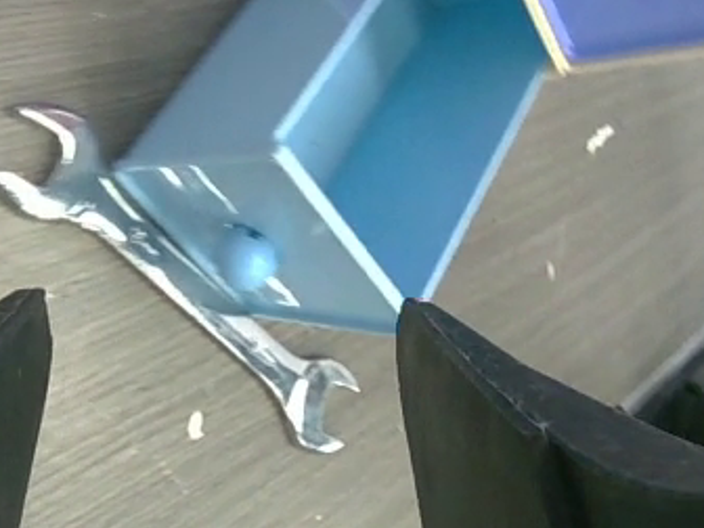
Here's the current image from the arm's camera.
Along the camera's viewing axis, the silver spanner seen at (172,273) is 26cm out.
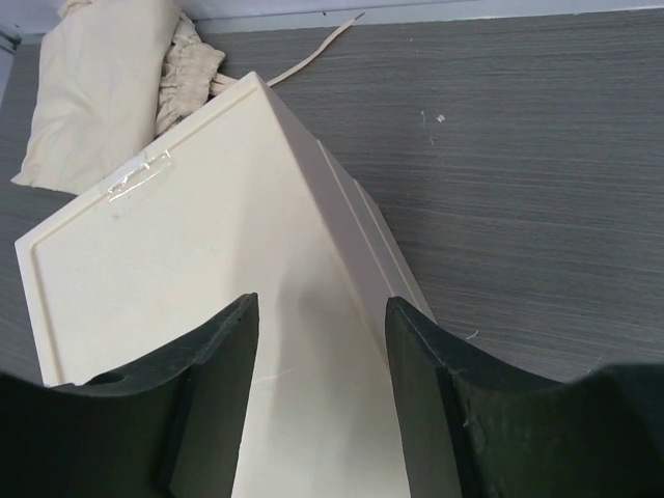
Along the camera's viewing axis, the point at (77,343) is 20cm out.
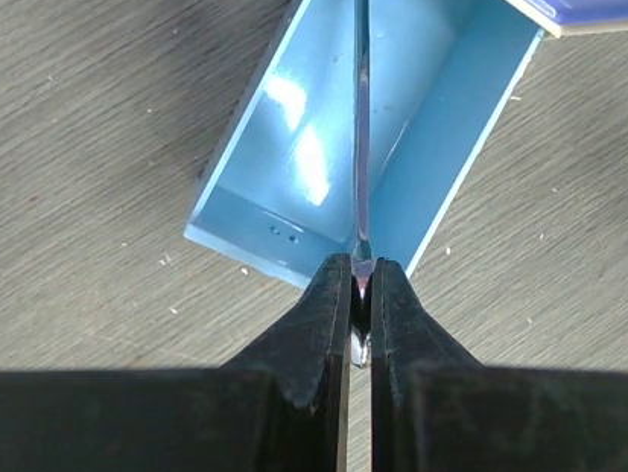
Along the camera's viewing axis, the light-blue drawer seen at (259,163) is 25cm out.
